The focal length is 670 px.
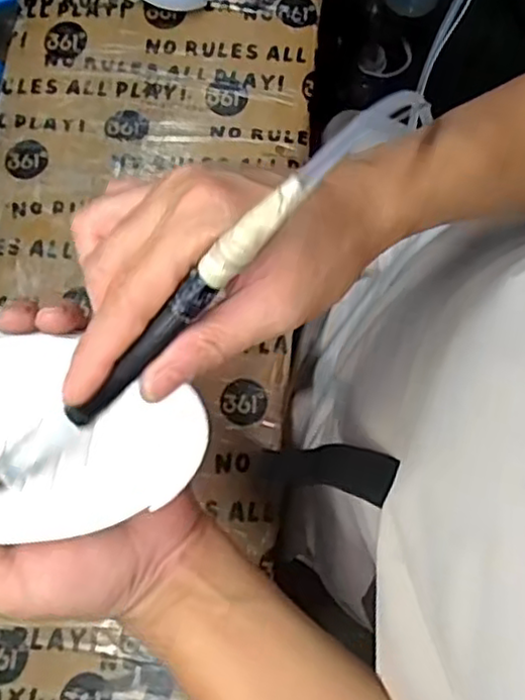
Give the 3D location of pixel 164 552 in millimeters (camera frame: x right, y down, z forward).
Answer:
(-46, 93, 360)

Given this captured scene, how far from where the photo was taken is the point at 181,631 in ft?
1.19

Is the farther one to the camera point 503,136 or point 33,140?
point 33,140

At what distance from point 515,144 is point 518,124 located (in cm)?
1.0

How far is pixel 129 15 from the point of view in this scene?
0.53 m

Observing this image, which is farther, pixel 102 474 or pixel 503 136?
pixel 102 474

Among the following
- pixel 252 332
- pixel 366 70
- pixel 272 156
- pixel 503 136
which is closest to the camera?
pixel 252 332

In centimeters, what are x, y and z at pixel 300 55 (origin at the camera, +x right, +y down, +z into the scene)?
(3.0, -24.7, 52.4)

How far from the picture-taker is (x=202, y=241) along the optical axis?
249mm

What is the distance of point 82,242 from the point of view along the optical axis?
286 millimetres

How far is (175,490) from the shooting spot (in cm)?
33.8

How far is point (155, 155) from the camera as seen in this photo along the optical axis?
52.0 centimetres

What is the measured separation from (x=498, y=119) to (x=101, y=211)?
0.19 m

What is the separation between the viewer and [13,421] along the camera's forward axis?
0.32 meters

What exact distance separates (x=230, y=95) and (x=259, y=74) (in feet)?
0.10

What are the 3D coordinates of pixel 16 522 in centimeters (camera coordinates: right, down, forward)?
(-10.4, 6.9, 32.3)

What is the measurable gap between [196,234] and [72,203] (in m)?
0.31

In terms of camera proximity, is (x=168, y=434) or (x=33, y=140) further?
(x=33, y=140)

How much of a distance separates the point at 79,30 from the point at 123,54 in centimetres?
4.4

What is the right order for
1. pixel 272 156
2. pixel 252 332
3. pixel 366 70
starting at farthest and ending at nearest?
1. pixel 366 70
2. pixel 272 156
3. pixel 252 332

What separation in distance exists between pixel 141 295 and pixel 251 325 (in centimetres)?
4.4

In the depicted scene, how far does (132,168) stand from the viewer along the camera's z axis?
0.52 metres

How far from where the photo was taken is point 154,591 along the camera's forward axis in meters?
0.36
